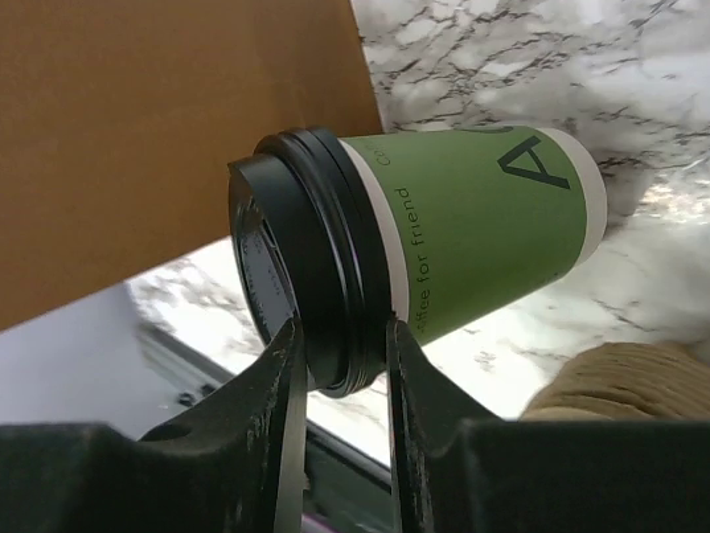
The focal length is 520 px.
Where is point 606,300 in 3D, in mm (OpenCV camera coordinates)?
(112, 15, 227)

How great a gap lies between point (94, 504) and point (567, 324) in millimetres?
240

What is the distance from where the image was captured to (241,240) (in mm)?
176

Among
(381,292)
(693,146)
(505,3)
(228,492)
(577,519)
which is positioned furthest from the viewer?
(505,3)

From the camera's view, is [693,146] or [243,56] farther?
[243,56]

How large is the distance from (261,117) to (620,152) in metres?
0.15

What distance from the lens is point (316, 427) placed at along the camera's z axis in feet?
1.60

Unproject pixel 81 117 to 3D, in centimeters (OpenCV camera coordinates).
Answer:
(-9.4, -5.1, 17.9)

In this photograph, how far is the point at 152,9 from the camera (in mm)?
192

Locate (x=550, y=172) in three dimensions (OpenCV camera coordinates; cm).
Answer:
(6.8, -3.2, 17.6)

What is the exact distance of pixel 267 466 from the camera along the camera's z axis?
0.272 feet

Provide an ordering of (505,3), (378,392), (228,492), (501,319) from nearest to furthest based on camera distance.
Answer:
(228,492), (505,3), (501,319), (378,392)

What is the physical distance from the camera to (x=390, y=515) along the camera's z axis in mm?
449

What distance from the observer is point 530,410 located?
0.18 meters

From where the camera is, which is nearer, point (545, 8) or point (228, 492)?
point (228, 492)

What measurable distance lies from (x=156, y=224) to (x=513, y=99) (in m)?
0.16

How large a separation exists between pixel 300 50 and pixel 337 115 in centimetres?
3.4

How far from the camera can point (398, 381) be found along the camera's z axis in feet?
0.34

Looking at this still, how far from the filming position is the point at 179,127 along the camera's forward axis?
201 mm

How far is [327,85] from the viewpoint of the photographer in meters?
0.25

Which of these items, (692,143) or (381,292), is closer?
(381,292)

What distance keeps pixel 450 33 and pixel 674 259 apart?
0.14 meters

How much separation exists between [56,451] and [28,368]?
2.557 feet
